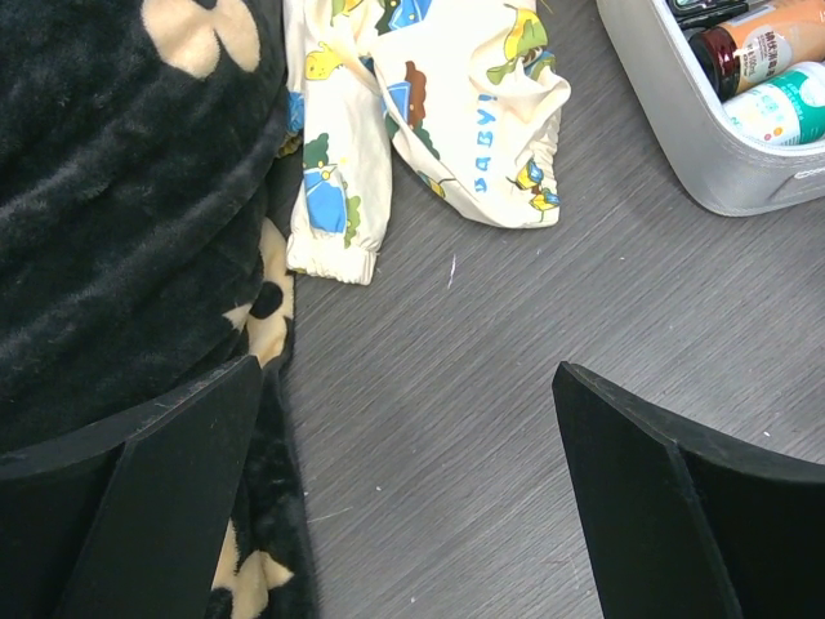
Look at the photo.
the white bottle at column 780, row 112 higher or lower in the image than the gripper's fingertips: higher
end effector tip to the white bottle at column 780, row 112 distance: 26.6 cm
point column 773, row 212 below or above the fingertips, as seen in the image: above
